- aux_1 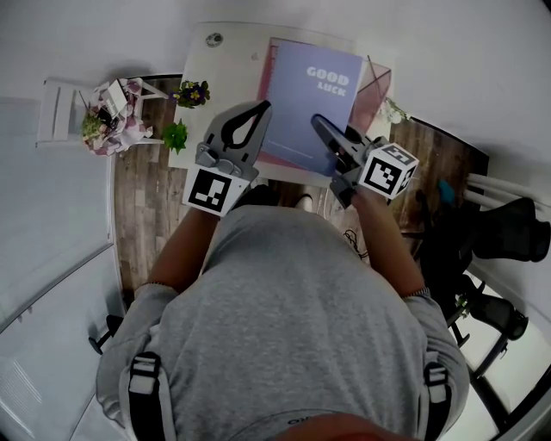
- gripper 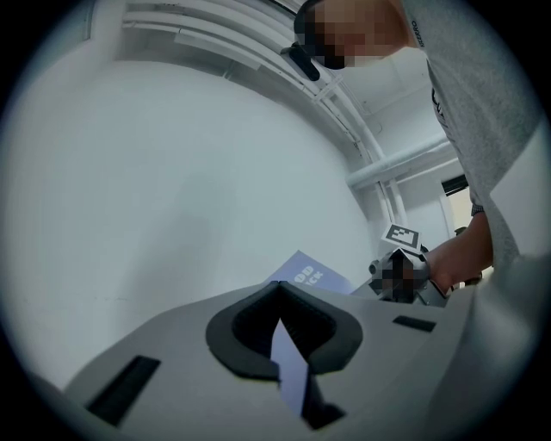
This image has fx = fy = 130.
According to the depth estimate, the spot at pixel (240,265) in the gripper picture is 50 centimeters from the camera.
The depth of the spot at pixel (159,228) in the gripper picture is 35 centimeters.
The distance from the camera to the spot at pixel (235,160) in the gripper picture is 64 centimeters.
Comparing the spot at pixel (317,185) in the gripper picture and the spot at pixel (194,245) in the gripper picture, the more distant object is the spot at pixel (317,185) in the gripper picture.
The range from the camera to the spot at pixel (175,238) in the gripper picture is 38 centimeters.
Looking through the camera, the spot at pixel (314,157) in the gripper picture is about 117 centimeters away.
